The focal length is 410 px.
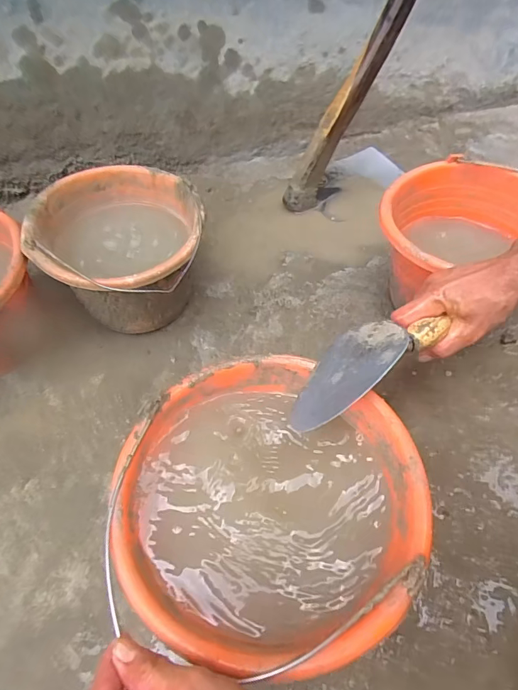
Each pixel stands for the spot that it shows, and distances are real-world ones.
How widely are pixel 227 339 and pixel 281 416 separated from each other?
24.9cm

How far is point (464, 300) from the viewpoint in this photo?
1.336ft

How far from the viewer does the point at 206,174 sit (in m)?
0.89

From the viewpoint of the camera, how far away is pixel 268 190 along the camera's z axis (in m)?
0.88

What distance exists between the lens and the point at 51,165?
80.0 centimetres

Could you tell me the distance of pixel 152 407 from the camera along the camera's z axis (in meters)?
0.36

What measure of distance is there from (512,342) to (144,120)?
0.77 metres

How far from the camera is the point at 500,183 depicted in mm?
597

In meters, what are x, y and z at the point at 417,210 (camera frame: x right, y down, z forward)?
(0.244, -0.207, 0.629)

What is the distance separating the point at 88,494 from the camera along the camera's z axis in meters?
0.50

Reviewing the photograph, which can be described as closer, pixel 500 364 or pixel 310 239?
pixel 500 364

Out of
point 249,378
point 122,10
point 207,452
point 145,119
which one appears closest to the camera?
point 207,452

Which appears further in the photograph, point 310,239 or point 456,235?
point 310,239

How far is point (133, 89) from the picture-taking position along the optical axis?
29.91 inches

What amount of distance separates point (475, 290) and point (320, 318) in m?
0.27

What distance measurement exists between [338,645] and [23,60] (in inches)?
35.01

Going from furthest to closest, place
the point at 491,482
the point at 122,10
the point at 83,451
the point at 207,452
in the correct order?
1. the point at 122,10
2. the point at 83,451
3. the point at 491,482
4. the point at 207,452

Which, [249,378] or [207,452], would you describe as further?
[249,378]

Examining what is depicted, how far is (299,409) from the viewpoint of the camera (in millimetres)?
348

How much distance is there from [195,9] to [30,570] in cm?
87.5

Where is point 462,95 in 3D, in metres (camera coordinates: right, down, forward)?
(0.507, -0.621, 1.020)

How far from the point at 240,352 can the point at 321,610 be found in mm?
368

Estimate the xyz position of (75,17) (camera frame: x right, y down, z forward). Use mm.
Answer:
(-294, -525, 658)
